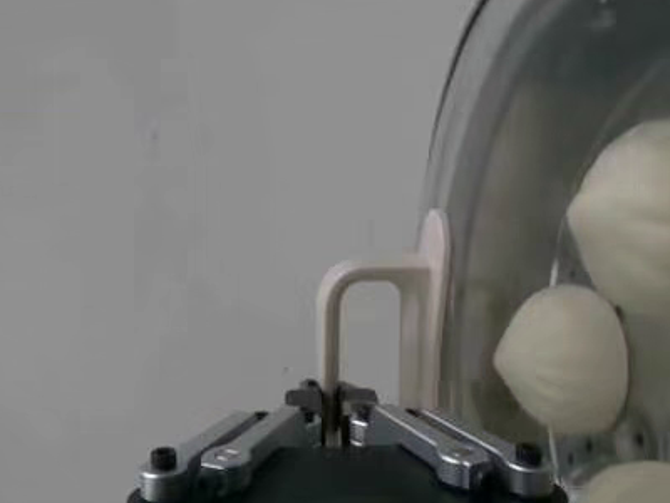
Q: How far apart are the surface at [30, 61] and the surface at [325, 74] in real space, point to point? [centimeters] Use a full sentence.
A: The distance from the surface at [30, 61] to the surface at [325, 74] is 28.5 centimetres.
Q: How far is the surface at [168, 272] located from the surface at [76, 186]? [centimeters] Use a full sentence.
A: The vector from the surface at [168, 272] to the surface at [76, 186] has a length of 12.3 centimetres.
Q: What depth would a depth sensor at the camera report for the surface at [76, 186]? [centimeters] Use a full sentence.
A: Relative to the camera, the surface at [76, 186] sits at a depth of 52.6 centimetres.
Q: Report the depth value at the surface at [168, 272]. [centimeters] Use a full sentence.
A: The distance between the lens and the surface at [168, 272] is 53.5 centimetres.
